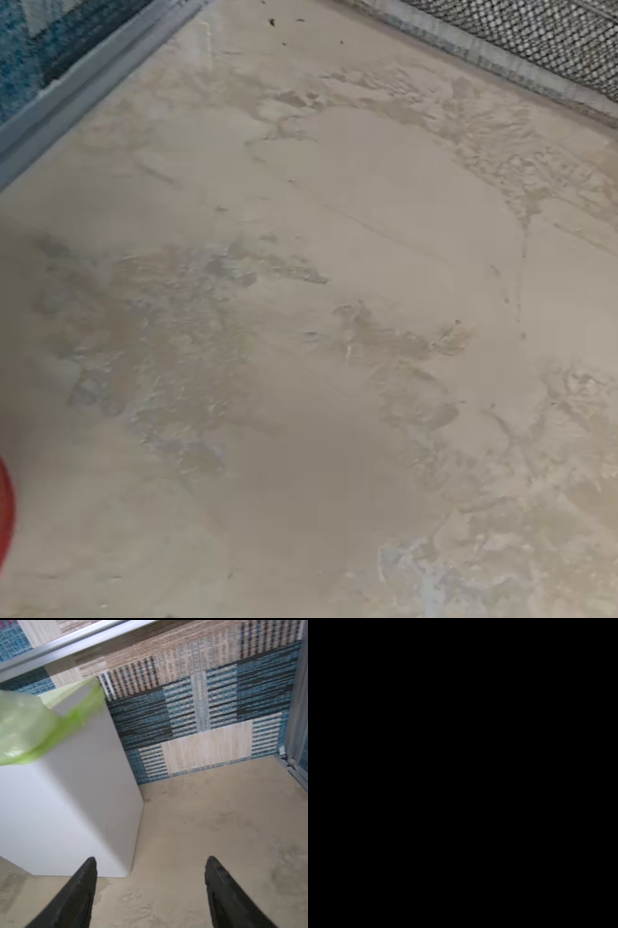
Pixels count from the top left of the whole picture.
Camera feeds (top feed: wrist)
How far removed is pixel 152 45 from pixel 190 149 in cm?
9.1

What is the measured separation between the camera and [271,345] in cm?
32.0

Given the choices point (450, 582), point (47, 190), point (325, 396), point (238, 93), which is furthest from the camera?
point (238, 93)

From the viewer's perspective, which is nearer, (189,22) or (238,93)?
(238,93)

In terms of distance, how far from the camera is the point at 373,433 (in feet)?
0.975

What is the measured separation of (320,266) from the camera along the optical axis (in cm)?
34.7

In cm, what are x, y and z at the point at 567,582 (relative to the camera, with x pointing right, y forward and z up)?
(11.3, 26.0, -11.5)

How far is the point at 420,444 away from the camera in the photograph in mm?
295

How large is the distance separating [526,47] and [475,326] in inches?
8.70

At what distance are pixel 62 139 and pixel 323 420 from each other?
0.205m

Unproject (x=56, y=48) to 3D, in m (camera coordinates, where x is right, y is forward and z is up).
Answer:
(-0.143, 0.439, 0.148)

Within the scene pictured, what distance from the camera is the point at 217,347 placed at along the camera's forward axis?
1.043 feet

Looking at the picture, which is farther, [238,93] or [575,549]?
[238,93]

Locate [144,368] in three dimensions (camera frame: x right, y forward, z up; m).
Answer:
(-0.067, 0.311, -0.024)

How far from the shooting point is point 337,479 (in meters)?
0.284

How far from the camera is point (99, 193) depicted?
36.5cm

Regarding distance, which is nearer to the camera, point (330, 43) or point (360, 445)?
point (360, 445)

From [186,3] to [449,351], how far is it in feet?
0.975

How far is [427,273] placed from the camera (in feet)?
1.150

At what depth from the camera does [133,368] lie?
310 mm

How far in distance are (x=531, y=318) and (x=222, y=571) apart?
0.193 metres

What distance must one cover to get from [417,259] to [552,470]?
13.3 centimetres

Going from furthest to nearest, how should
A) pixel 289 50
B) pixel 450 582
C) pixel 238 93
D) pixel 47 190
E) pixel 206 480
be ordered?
pixel 289 50, pixel 238 93, pixel 47 190, pixel 206 480, pixel 450 582
